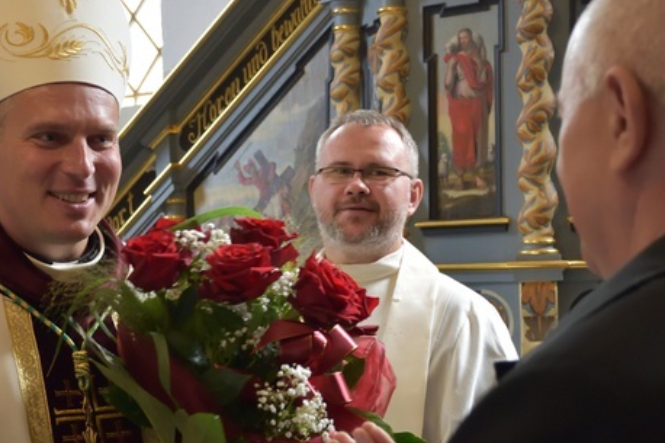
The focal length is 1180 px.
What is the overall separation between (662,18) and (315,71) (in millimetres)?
5466

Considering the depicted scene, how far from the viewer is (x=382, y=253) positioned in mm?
4018

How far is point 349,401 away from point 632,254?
807 millimetres

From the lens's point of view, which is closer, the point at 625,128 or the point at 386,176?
the point at 625,128

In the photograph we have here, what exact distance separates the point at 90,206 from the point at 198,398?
0.65 meters

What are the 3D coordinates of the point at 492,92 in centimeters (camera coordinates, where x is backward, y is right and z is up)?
(-592, 79, 64)

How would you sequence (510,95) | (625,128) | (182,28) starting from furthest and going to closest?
1. (182,28)
2. (510,95)
3. (625,128)

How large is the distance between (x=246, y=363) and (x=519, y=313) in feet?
12.5

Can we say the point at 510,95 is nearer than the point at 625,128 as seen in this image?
No

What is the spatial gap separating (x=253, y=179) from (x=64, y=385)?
15.1 feet

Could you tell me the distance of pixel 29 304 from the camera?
247cm

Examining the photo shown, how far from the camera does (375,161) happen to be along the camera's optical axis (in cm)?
400

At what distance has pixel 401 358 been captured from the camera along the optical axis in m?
3.68

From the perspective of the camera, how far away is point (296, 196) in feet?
22.4

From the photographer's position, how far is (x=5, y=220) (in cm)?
251

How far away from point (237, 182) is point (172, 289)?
5054 mm

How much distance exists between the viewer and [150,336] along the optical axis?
6.61 feet

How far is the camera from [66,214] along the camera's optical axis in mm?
2428

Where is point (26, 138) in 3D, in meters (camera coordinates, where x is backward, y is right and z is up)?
(-2.45, -0.64, 0.17)

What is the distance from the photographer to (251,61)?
705 centimetres

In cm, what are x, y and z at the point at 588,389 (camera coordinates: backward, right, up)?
(-114, 24, -16)

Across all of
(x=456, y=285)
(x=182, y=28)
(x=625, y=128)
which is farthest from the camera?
(x=182, y=28)

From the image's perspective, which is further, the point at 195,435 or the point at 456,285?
the point at 456,285
